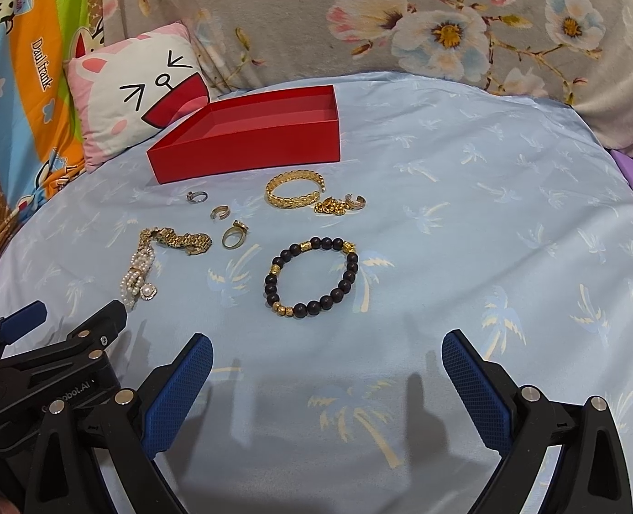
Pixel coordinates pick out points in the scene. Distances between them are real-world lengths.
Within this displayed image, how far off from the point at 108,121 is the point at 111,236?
15.92 inches

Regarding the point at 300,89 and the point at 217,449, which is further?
the point at 300,89

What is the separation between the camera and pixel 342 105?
1.596 ft

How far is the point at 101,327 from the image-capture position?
0.119 m

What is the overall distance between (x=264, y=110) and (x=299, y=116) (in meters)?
0.075

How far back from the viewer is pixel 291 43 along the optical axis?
527 mm

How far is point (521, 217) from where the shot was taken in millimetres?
211

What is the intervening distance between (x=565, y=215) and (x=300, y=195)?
0.283 m

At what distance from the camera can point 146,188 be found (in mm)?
326

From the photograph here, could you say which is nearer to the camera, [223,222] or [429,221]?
[429,221]

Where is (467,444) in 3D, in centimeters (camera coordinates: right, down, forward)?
(6.9, 8.8, 9.7)

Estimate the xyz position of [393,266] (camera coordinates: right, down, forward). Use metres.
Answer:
(0.051, 0.006, 0.186)

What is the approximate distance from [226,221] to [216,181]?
90mm

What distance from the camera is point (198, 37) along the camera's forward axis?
548mm

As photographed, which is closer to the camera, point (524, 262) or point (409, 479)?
point (409, 479)

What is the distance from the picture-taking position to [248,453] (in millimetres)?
108

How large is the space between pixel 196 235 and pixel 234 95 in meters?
0.595

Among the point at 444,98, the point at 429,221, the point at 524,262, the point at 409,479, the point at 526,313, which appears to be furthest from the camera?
the point at 444,98

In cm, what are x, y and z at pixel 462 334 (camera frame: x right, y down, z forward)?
(5.7, 3.1, 9.8)

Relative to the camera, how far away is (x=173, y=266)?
21.0 centimetres

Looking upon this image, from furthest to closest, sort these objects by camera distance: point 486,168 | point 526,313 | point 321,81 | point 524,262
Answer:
1. point 321,81
2. point 486,168
3. point 524,262
4. point 526,313

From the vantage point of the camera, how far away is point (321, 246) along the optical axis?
0.207 m

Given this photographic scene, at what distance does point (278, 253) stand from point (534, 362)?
0.188m
